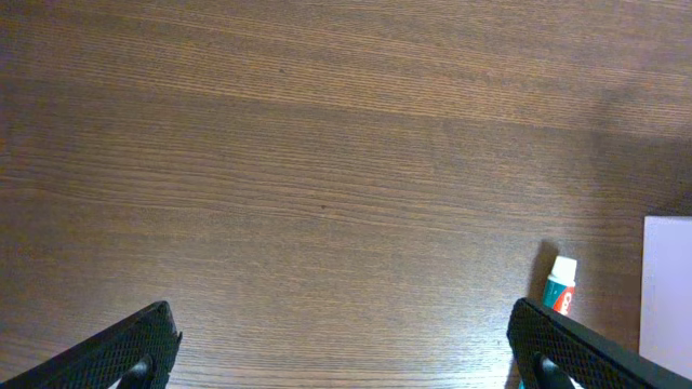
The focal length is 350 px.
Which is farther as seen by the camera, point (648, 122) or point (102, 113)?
point (648, 122)

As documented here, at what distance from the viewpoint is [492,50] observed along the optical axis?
0.323 meters

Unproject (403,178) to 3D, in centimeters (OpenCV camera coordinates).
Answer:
(5.2, -1.5, 32.2)

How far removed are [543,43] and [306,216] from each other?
0.273 meters

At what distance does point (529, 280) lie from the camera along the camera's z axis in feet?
1.084

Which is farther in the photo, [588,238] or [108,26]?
[588,238]

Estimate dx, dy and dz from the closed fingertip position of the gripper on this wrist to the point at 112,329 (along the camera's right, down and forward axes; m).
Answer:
(-0.050, -0.005, -0.020)

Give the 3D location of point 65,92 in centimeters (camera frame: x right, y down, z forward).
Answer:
(-25.0, -9.1, 30.8)

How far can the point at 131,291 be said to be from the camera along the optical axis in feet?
1.034

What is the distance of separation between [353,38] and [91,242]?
29.9 centimetres

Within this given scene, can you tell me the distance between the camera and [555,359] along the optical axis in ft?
0.251

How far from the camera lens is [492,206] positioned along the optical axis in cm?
32.7

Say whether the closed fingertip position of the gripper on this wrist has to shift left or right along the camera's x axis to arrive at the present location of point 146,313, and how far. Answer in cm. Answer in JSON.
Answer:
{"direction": "left", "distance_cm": 4.7}

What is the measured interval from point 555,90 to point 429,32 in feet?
0.425

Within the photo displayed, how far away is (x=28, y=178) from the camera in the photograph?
0.309m

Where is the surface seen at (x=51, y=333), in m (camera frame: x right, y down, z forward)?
(-0.267, 0.125, 0.313)

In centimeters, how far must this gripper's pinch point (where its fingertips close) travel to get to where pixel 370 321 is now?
24.6

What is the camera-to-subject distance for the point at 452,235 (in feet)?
1.069

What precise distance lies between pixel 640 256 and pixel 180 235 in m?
0.434

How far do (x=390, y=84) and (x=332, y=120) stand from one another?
0.062 metres

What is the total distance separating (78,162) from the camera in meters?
0.310

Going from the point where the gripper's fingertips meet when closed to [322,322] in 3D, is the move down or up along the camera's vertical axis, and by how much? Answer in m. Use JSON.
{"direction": "down", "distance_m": 0.084}

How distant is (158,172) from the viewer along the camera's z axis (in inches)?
12.34

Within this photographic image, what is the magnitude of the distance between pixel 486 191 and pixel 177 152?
28.3 centimetres
